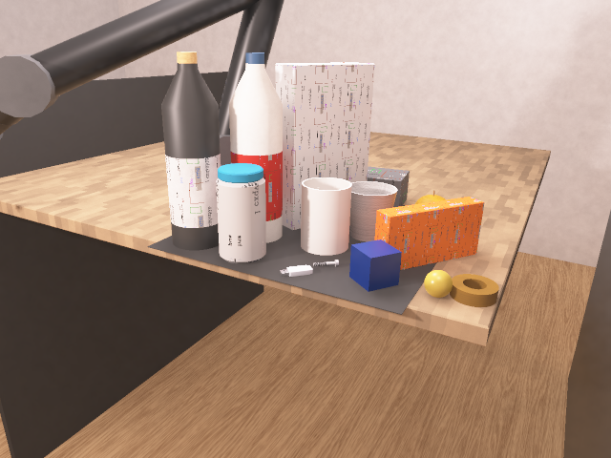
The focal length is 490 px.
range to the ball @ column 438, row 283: 66.6cm
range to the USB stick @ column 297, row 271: 73.5cm
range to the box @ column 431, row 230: 76.5cm
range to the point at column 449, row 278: 67.2cm
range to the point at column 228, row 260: 77.4cm
